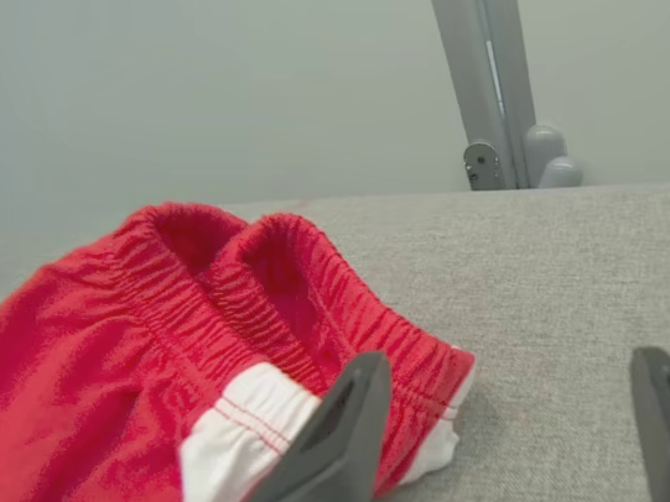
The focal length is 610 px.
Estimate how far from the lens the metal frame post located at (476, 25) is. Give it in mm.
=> 549 millimeters.
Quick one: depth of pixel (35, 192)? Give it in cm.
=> 92.8 centimeters.
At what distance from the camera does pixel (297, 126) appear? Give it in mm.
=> 688 millimeters.
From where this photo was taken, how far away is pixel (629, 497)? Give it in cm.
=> 13.6 centimeters.
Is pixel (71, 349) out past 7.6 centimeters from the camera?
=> Yes.
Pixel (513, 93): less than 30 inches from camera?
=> Yes.
